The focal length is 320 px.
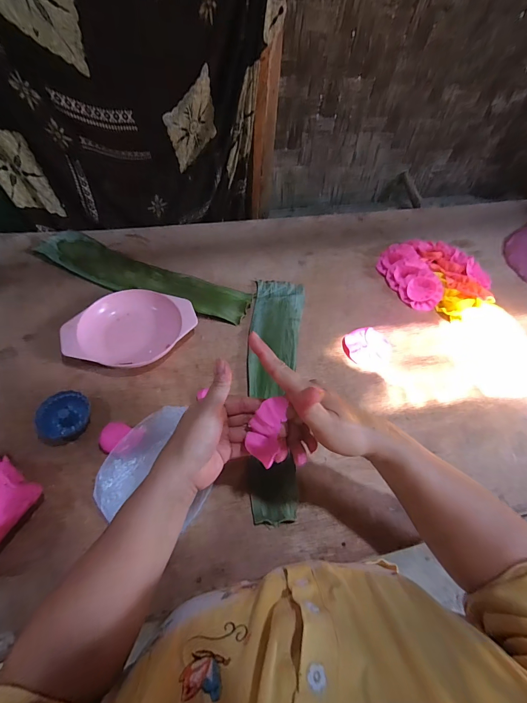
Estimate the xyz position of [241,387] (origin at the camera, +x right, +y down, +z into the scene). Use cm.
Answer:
(-3.3, 5.4, 48.0)

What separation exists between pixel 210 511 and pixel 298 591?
14.8 cm

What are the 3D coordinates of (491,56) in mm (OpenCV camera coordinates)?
(488, -632, 695)

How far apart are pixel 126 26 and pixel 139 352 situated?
17.87 inches

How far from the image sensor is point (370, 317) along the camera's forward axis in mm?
569

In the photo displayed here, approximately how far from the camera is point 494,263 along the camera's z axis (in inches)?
26.75

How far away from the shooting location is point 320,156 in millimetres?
798

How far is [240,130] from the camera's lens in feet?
1.904

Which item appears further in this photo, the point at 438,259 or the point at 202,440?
the point at 438,259

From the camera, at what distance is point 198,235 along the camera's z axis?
0.678 meters

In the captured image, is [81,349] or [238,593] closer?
[238,593]

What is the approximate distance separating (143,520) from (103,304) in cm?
34.3

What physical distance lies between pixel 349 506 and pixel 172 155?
2.116ft

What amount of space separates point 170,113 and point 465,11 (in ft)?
1.979

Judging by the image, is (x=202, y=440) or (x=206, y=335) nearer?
(x=202, y=440)

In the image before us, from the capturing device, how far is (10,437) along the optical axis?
405 millimetres

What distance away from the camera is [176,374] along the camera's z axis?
0.479 metres

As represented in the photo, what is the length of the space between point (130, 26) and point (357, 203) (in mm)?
644

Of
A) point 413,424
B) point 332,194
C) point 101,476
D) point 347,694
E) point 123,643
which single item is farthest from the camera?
point 332,194

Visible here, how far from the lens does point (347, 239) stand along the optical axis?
28.00 inches

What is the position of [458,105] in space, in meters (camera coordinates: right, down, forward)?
(0.461, -0.580, 0.765)

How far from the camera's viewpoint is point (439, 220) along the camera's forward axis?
752 mm

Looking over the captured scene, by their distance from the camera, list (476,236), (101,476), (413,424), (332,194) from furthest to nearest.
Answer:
(332,194) → (476,236) → (413,424) → (101,476)
